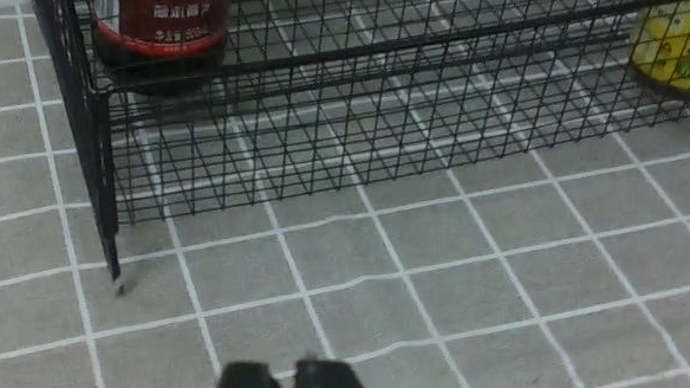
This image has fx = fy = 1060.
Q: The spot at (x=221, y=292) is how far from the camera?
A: 0.467 m
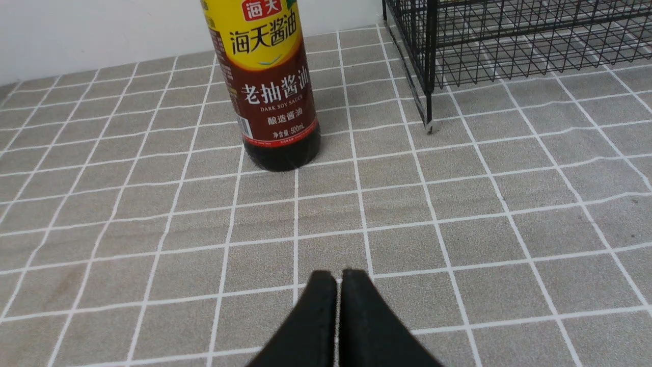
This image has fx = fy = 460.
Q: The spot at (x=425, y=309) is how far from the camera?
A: 0.266 m
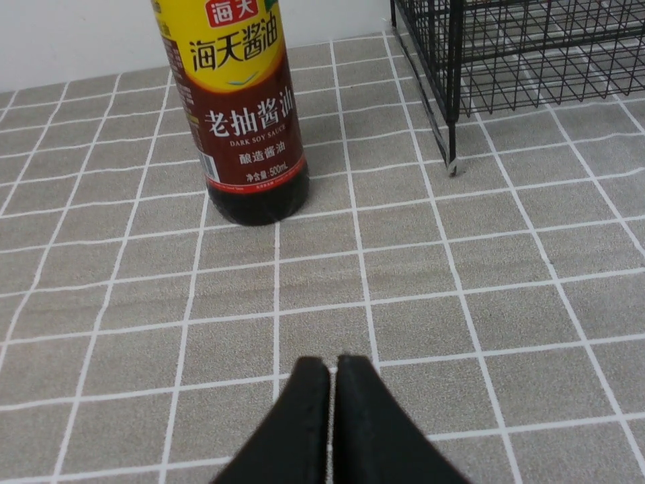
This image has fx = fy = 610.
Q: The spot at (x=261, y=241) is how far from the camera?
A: 0.363 m
